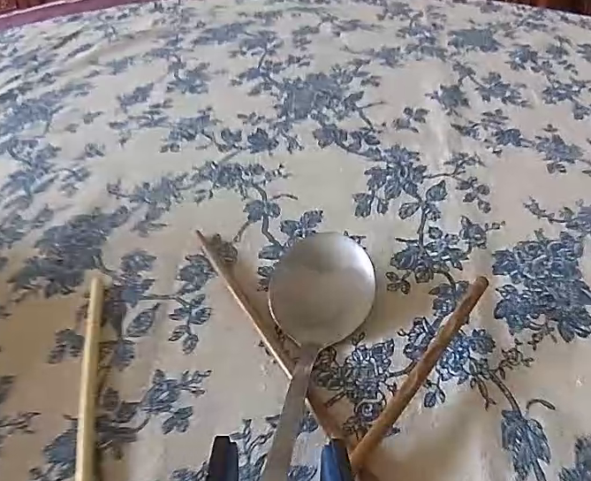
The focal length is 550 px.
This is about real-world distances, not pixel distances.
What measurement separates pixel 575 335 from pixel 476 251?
2.40 inches

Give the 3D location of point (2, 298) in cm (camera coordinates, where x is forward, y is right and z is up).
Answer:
(24.1, -14.5, -2.5)

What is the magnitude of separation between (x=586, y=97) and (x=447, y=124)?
0.136m

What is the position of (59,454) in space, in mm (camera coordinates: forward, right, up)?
(176, -87, -77)

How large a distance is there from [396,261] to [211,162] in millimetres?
130

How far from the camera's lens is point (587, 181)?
0.283m

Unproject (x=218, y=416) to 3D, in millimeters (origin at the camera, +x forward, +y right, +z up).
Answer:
(186, -27, -62)

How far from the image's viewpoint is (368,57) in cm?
42.3

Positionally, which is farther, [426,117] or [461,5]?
[461,5]

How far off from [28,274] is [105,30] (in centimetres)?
40.3

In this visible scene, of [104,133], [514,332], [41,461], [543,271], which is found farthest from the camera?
[104,133]

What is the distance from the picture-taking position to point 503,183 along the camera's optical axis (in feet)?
0.928

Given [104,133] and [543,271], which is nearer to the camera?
[543,271]

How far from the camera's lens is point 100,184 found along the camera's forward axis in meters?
0.308

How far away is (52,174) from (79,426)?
0.197m

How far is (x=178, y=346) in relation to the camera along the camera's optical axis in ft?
0.694

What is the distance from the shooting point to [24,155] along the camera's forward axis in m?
0.348

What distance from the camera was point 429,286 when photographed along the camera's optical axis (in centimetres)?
22.7

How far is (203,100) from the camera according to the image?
1.244ft

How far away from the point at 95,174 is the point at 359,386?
214 mm

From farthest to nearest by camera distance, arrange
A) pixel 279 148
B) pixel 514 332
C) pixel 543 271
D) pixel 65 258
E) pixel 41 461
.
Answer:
pixel 279 148 > pixel 65 258 > pixel 543 271 > pixel 514 332 > pixel 41 461

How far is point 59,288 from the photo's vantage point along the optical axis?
0.242m

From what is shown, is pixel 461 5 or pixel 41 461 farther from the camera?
pixel 461 5
